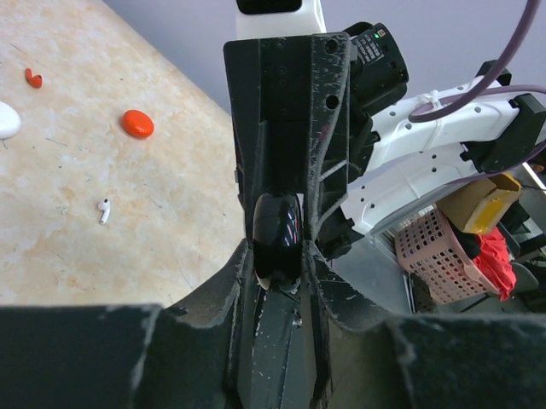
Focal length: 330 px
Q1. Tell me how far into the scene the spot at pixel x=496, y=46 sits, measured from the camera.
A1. 25.5 inches.

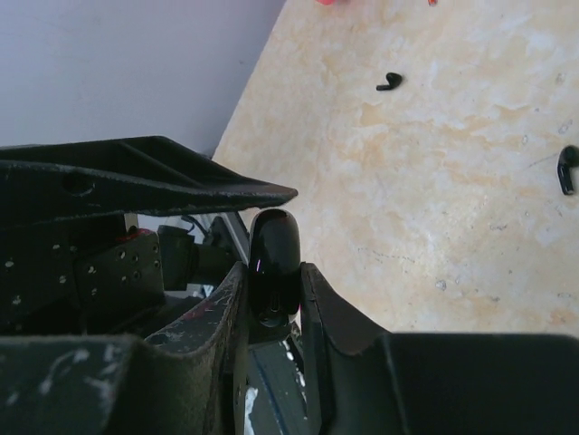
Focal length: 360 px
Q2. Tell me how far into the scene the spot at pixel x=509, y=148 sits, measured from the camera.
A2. 10.7 inches.

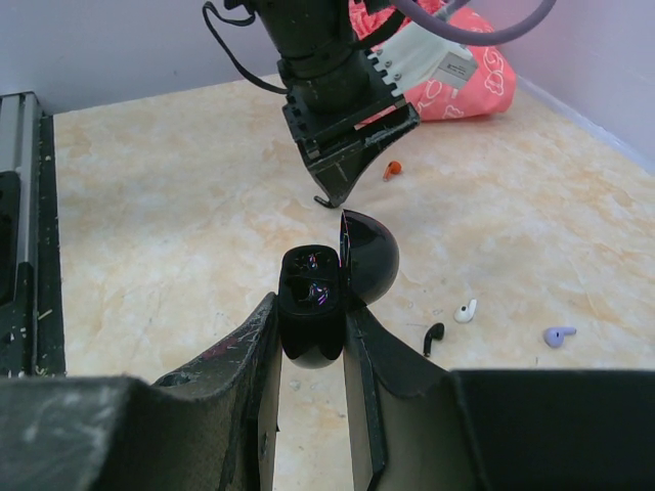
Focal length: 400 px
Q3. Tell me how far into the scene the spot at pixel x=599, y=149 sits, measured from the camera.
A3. 21.9 inches.

